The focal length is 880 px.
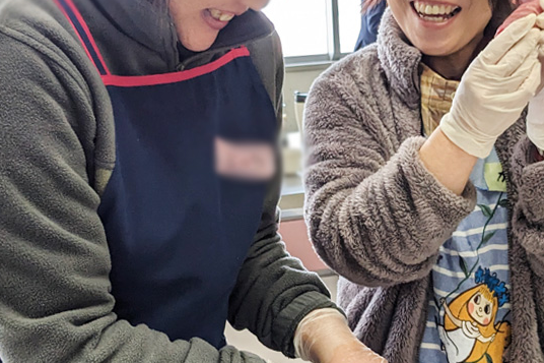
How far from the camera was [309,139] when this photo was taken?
1110 millimetres

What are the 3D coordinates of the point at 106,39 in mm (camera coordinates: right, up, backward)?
(-140, 121, -773)

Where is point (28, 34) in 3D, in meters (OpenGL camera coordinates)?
(-0.19, 0.12, -0.72)

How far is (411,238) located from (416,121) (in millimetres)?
199

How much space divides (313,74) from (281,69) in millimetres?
162

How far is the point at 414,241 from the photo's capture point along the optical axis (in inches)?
39.3

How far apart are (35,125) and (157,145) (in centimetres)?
11

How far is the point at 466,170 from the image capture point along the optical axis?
99cm

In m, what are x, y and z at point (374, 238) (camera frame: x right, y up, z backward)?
(0.12, -0.07, -1.01)

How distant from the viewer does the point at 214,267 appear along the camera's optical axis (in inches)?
35.2

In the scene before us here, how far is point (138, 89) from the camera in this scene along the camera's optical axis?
30.9 inches

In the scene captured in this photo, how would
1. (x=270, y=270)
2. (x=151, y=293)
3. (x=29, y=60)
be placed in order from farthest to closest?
(x=270, y=270) > (x=151, y=293) > (x=29, y=60)

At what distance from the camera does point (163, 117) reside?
78cm

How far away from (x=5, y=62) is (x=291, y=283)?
47cm

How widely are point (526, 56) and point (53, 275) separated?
56 cm

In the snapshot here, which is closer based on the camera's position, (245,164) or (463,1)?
(245,164)

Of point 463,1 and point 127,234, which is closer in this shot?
point 127,234

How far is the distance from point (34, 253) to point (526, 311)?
651mm

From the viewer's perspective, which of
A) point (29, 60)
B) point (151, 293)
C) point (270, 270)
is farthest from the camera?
point (270, 270)

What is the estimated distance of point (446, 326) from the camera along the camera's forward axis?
3.68 ft

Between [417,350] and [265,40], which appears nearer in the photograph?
[265,40]

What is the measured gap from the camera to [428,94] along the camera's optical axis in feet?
3.67

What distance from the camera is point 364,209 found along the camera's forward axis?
39.9 inches
